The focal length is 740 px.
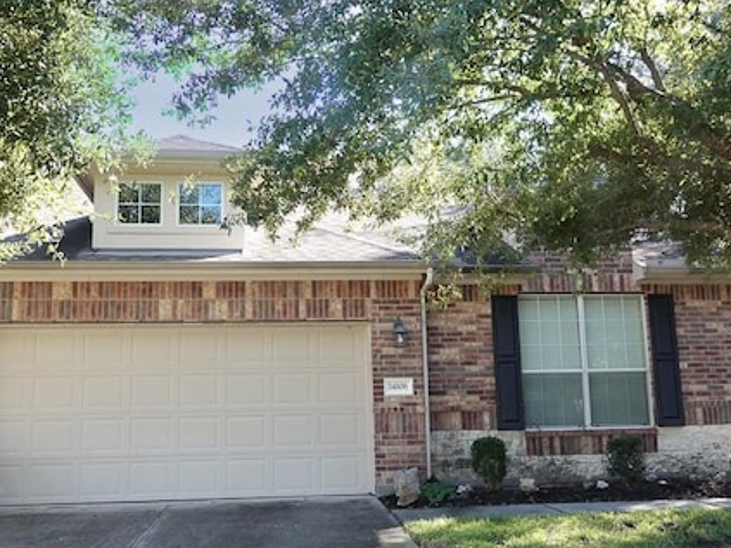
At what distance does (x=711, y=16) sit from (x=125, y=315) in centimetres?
724

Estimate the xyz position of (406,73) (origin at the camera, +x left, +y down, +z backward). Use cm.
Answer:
(-26, -128, -480)

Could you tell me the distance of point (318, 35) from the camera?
5.37 m

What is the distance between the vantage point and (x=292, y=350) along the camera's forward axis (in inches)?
390

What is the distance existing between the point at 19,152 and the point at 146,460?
5045mm

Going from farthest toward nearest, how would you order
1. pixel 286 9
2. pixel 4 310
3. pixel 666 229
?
pixel 4 310
pixel 666 229
pixel 286 9

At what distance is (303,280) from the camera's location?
9.81 m

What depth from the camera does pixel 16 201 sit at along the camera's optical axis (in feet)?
21.0

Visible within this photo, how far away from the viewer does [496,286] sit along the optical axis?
32.7 feet

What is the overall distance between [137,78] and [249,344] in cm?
424

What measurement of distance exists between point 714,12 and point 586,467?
6109 millimetres

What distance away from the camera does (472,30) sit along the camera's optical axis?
4729 millimetres

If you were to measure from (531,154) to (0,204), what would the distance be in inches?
184

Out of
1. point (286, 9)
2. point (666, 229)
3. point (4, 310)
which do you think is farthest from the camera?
point (4, 310)

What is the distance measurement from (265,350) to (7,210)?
13.7 feet

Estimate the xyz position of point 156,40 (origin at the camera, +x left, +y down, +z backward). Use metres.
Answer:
(1.77, -1.97, -6.28)

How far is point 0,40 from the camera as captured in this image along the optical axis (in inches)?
195

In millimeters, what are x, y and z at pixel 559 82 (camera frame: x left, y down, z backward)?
(-1504, -1490, -5872)

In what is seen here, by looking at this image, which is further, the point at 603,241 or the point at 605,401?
the point at 605,401

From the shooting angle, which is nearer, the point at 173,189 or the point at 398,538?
the point at 398,538

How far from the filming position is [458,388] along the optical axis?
1005 centimetres

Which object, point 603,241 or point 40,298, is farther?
point 40,298

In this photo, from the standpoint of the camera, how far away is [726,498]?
9.10 m
